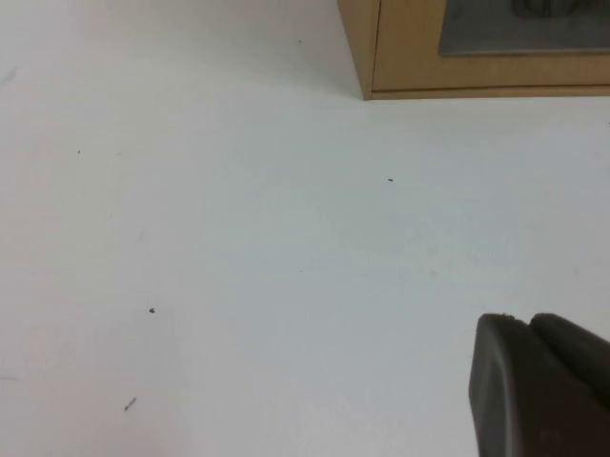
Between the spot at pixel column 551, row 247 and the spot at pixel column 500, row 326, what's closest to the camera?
It's the spot at pixel column 500, row 326.
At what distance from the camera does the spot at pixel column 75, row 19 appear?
517 mm from the camera.
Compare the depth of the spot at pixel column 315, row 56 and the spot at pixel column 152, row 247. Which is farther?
I'd go with the spot at pixel column 315, row 56.
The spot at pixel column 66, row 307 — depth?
Approximately 279 mm.
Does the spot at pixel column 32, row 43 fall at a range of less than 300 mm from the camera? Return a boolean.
false
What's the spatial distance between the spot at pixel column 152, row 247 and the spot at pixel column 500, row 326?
Looks like 229 mm.
